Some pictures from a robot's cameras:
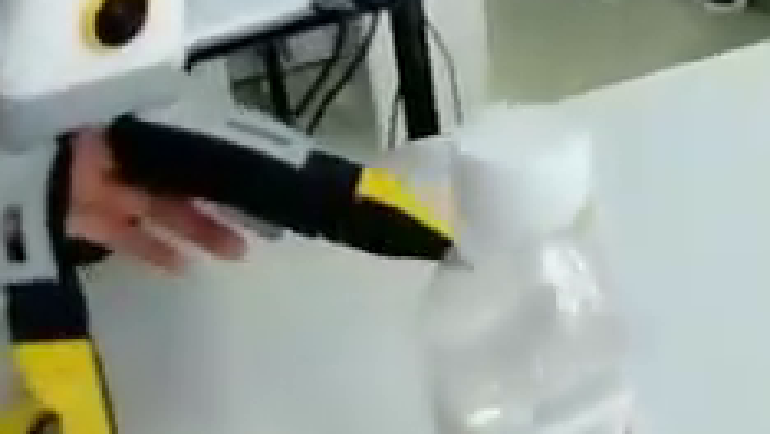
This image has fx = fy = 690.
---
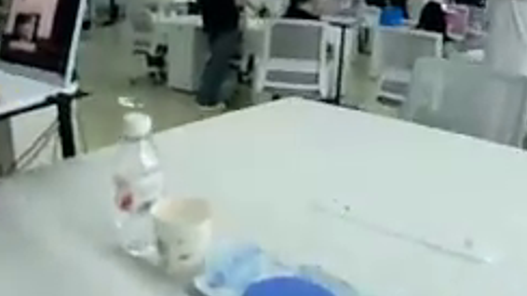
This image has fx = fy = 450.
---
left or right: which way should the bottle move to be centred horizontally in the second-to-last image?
left
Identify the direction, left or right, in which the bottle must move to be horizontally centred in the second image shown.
right
